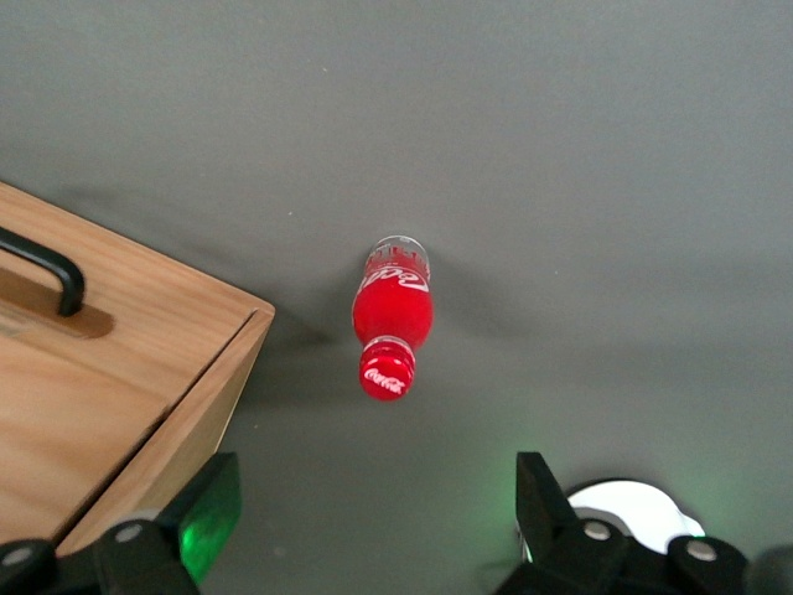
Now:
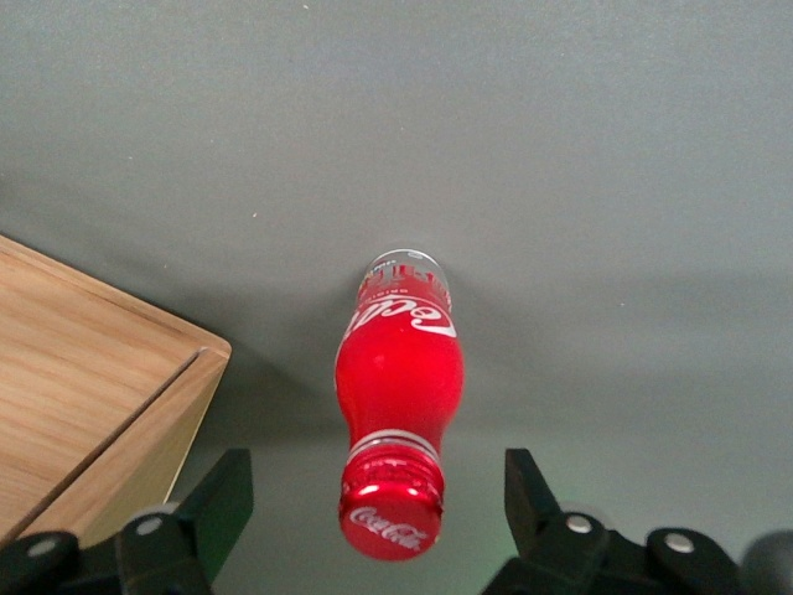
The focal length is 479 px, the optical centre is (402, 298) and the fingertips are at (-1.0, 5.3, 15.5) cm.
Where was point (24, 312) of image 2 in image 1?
[144, 284]
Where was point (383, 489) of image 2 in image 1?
[380, 360]
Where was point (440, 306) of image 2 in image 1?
[419, 273]
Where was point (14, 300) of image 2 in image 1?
[136, 276]
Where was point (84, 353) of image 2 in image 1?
[185, 309]
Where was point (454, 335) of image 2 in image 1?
[427, 290]
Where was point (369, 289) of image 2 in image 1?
[373, 263]
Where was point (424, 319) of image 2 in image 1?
[407, 280]
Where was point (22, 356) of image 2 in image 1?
[152, 310]
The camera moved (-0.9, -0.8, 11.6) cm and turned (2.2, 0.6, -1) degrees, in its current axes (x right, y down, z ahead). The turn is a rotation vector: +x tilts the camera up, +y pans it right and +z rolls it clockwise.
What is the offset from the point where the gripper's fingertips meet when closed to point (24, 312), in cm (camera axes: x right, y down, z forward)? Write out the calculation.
Match in image 1: (144, 284)
Lens distortion: small
Corrected for the turn = (144, 284) rotated by (-2.2, -0.6, 1) degrees = (138, 298)
Disparity in x = 138 - 24 = 114 px
Pixels from centre = 138 - 402 = -264 px
Depth = (focal length * move right - pixels from centre * move ahead) / disparity = (479 * (-0.9) - (-264) * 11.6) / 114 = (-431.1 - (-3062.4)) / 114 = 2631.3 / 114 = 23.1 cm
Right of the camera: about -18.5 cm
Down from the camera: about 0.7 cm
From the fingertips = (right, down, depth) - fingertips = (-18.5, 0.7, 23.1) - (-1.0, 5.3, 15.5) = (-17.5, -4.6, 7.6) cm
If I closed now, would that point be between the fingertips? no
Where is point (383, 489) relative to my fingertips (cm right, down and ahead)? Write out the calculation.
Match in image 1: (380, 360)
Lens distortion: small
Corrected for the turn = (380, 360) rotated by (-2.2, -0.6, 1) degrees = (374, 378)
Disparity in y = 378 - 489 = -111 px
Pixels from centre = 378 - 298 = 80 px
Depth = (focal length * move down - pixels from centre * move ahead) / disparity = (479 * (-0.8) - 80 * 11.6) / (-111) = (-383.2 - 928) / (-111) = -1311.2 / (-111) = 11.8 cm
Right of the camera = (x - centre x) * depth / focal length = (383 - 402) * 11.8 / 479 = -0.5 cm
Down from the camera = (y - centre y) * depth / focal length = (489 - 298) * 11.8 / 479 = 4.7 cm
From the fingertips = (right, down, depth) - fingertips = (-0.5, 4.7, 11.8) - (-1.0, 5.3, 15.5) = (0.5, -0.6, -3.7) cm
If I closed now, would that point be between the fingertips? maybe
